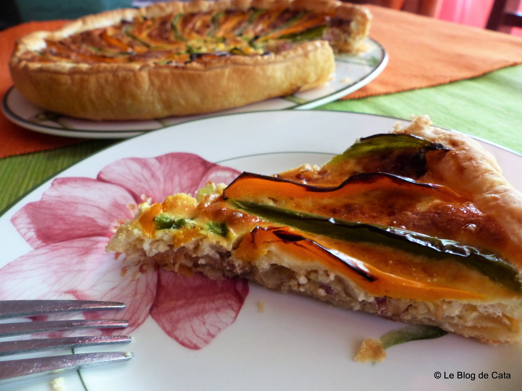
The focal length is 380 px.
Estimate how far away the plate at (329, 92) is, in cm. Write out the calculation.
Opposite edges: (4, 114), (388, 61)
Actual size ≈ 35.8 cm
Apparent size = √((388 - 4)² + (114 - 61)²) = 388 px
Distance from the camera = focal length · actual size / apparent size = 380 · 35.8 / 388 = 35.1 cm
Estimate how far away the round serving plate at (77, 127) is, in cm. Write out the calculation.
Opposite edges: (9, 118), (383, 70)
Actual size ≈ 34.9 cm
Apparent size = √((383 - 9)² + (118 - 70)²) = 377 px
Distance from the camera = focal length · actual size / apparent size = 380 · 34.9 / 377 = 35.2 cm
